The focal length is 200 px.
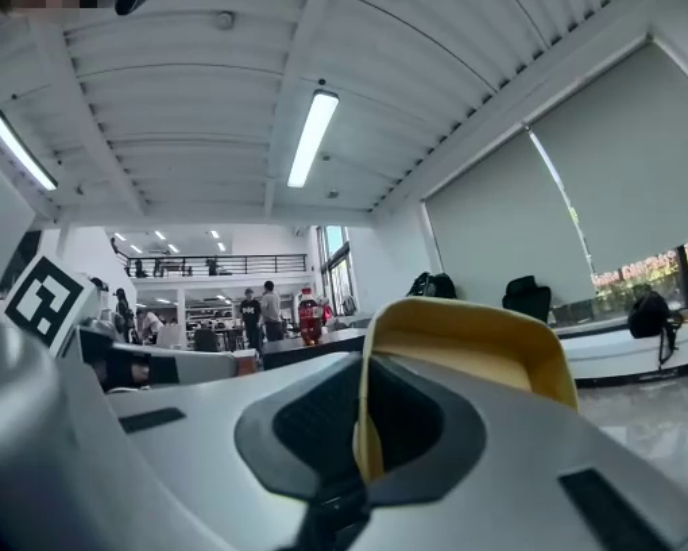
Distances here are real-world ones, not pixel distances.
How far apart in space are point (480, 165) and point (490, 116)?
583mm

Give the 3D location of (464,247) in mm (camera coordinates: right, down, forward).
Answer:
(1488, -320, 2235)

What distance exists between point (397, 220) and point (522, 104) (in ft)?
7.618

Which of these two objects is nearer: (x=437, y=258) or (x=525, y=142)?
(x=525, y=142)

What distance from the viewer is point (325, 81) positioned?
4.029 ft

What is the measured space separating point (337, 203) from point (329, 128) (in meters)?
1.551

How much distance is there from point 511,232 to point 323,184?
8.023 ft

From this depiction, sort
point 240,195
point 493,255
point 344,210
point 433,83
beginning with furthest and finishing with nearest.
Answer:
1. point 344,210
2. point 240,195
3. point 493,255
4. point 433,83

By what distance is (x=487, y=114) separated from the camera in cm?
139.5

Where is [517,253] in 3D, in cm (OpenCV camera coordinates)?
(175.7, -18.8, 164.1)

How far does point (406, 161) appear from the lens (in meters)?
2.361

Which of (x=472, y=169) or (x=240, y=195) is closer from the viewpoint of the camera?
(x=472, y=169)

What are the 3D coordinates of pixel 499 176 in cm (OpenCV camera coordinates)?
(167.9, -104.9, 166.6)

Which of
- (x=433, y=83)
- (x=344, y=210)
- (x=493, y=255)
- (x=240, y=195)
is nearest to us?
(x=433, y=83)

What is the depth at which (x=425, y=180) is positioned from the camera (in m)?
2.405

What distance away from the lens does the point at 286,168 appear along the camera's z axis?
2236 mm

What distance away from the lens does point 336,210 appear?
342.5 centimetres

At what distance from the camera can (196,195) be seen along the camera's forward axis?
2.382m

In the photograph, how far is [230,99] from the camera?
1.233 metres

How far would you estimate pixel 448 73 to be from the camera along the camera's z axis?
1.122m

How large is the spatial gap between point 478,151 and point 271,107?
2.214m

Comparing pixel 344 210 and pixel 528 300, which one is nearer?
pixel 528 300

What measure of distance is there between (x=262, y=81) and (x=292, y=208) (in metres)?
2.015
